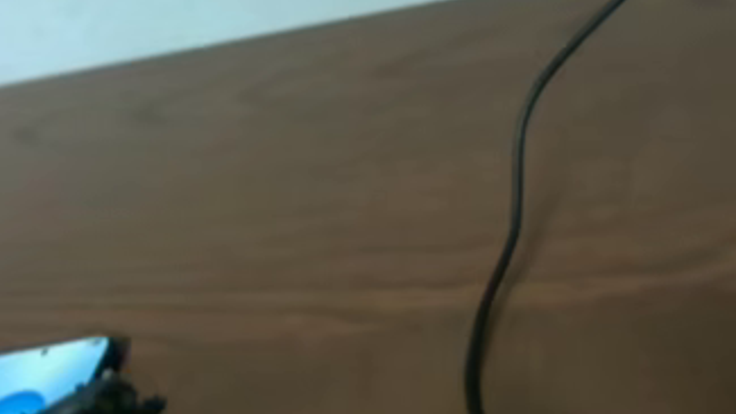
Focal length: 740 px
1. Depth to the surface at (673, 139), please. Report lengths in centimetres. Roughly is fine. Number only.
36
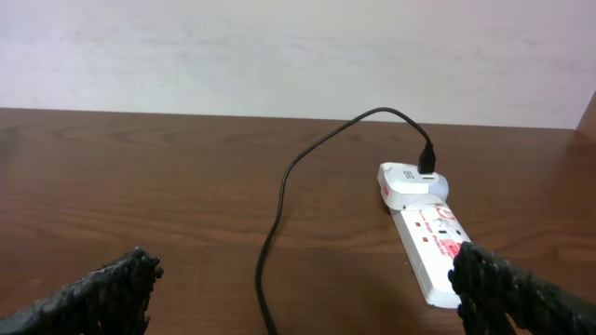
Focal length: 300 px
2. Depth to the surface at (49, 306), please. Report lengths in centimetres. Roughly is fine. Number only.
6
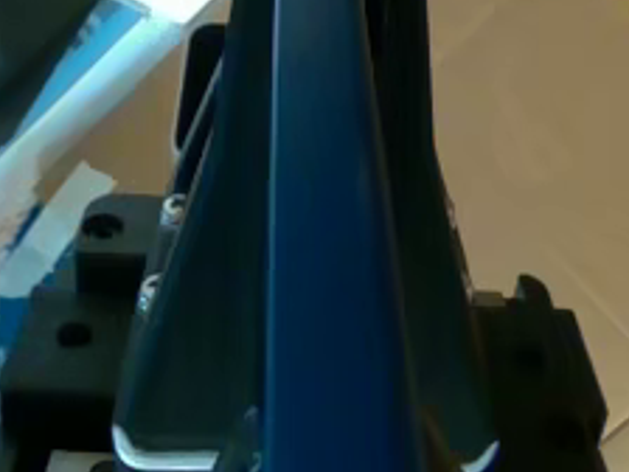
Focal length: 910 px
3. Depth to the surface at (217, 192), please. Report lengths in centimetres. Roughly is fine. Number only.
11
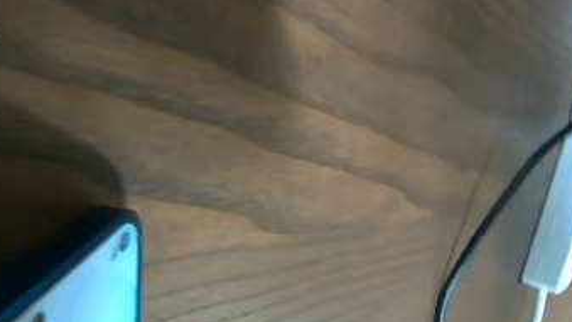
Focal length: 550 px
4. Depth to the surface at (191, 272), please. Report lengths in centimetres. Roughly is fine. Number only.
12
